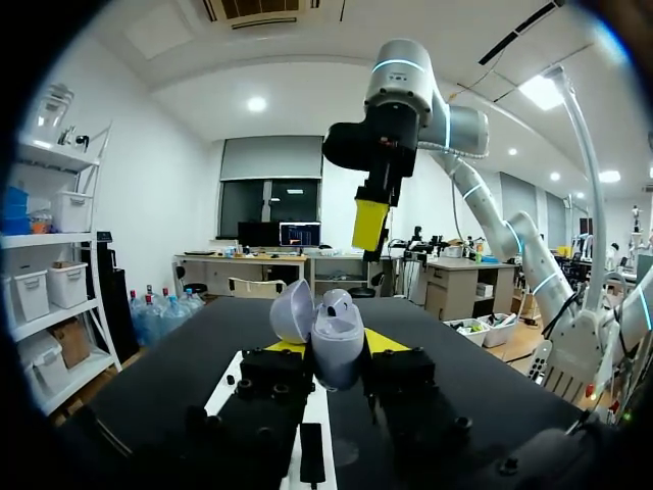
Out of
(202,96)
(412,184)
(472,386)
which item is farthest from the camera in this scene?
(412,184)

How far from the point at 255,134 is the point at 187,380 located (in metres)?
3.205

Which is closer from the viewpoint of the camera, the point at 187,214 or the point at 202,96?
the point at 202,96

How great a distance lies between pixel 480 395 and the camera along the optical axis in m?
0.204

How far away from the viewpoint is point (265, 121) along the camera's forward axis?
2.341 m

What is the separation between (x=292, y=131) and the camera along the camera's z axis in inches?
104.76

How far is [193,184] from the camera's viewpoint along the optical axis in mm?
2429

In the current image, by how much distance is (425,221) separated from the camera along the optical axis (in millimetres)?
2817

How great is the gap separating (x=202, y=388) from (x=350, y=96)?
8.121ft

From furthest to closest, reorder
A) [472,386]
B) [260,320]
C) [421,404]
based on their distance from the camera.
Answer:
[260,320]
[472,386]
[421,404]

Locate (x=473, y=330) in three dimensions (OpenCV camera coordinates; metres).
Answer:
(1.101, 0.648, 1.378)

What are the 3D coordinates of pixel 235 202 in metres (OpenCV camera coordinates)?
(-1.496, -0.689, 2.879)

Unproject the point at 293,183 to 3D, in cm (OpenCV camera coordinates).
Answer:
(-62.0, -95.0, 295.1)

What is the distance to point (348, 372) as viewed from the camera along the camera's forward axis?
9.2cm

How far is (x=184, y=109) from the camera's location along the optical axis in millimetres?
1643

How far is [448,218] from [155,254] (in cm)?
380.3

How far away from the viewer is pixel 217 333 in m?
0.404

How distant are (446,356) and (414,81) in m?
0.452

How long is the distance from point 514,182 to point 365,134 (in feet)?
14.986

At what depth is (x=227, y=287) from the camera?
2.658 metres

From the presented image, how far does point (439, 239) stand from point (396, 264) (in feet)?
2.385

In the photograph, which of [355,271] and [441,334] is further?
[355,271]
